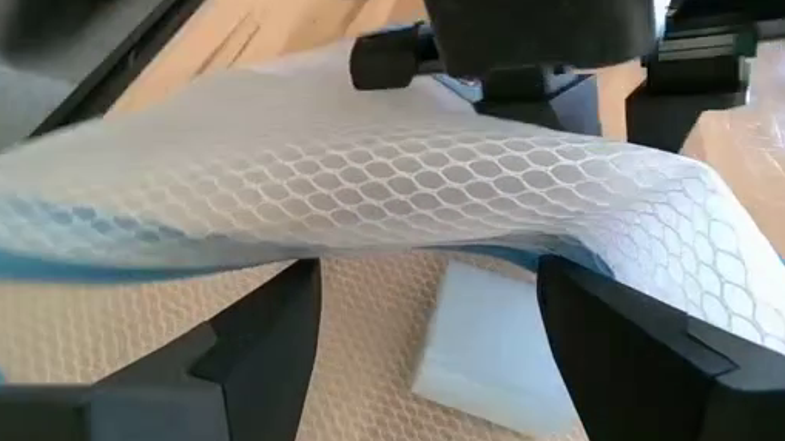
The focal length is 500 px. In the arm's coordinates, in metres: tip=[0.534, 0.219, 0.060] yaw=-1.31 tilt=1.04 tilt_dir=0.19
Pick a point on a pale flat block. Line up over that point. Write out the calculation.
Pale flat block: pixel (489, 347)
Spot straight below the gripper: (391, 384)
Error right in the picture ≈ 0.035 m
Error up in the picture ≈ 0.014 m
Picture right, in the arm's axes = (cos(yaw), sin(yaw)) = (cos(-1.31), sin(-1.31)) = (0.258, -0.966)
Picture up, in the arm's axes = (-sin(yaw), cos(yaw)) = (0.966, 0.258)
Move = error right × picture right + error up × picture up = 0.035 × (0.258, -0.966) + 0.014 × (0.966, 0.258) = (0.023, -0.030) m
Target = tip + move = (0.534, 0.219) + (0.023, -0.030) = (0.557, 0.189) m
Length of the move = √(0.023² + (-0.030)²) = 0.038 m
Lined up to begin with (within 0.02 m)? 0.038 ≥ 0.02, so no
